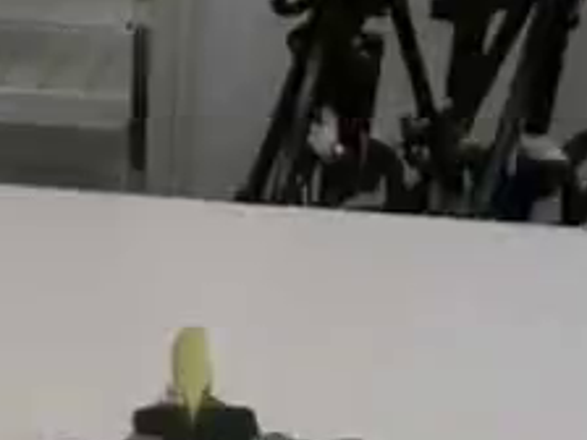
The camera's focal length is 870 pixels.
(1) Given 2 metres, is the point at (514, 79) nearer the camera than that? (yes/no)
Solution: Yes.
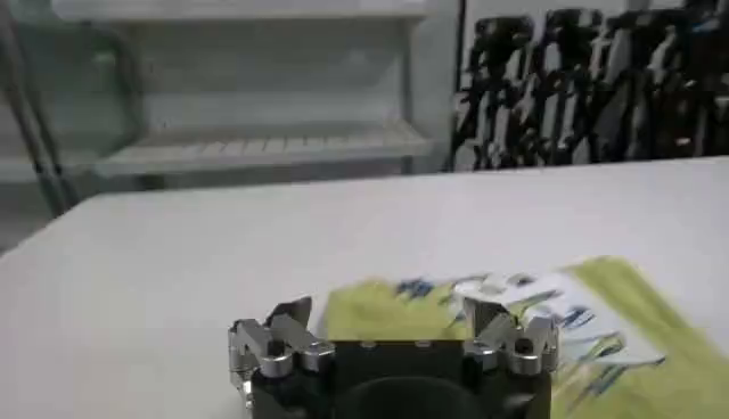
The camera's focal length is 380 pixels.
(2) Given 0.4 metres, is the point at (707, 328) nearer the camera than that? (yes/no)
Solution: Yes.
